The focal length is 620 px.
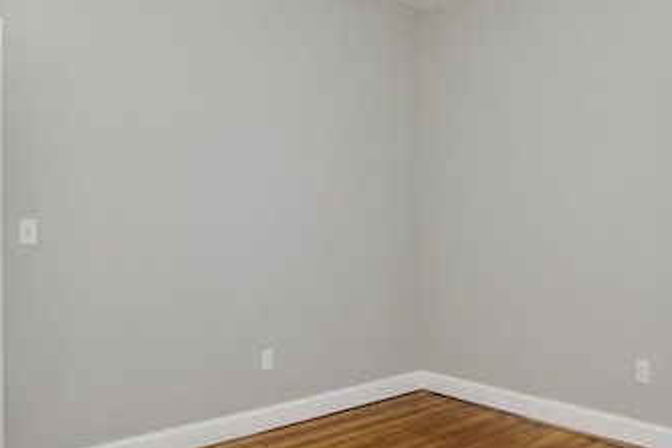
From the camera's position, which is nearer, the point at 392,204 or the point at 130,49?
the point at 130,49

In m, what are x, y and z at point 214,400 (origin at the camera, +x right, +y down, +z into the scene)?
(-0.69, 1.05, 3.75)

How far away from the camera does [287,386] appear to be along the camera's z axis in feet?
13.3

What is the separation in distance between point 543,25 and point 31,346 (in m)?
3.46

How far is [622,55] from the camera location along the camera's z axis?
3.44 meters

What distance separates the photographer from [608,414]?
347 centimetres

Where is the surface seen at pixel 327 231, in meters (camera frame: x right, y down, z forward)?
(-0.03, 0.05, 4.27)

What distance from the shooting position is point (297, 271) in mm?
4119

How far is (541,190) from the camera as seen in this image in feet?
12.8

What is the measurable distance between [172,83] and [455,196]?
209 centimetres

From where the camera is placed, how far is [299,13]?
4125 millimetres

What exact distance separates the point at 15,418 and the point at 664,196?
11.5 ft

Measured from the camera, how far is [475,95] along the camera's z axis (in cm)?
436

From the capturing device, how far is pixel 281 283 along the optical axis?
13.3 ft

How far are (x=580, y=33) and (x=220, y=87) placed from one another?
221 cm

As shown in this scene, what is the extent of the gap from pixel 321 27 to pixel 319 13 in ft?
0.30

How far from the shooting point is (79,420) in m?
3.32

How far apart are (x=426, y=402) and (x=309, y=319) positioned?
1.08 m

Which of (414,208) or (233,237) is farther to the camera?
(414,208)

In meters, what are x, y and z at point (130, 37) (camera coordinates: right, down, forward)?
(-1.07, -1.00, 3.49)

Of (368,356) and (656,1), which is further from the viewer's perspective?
(368,356)
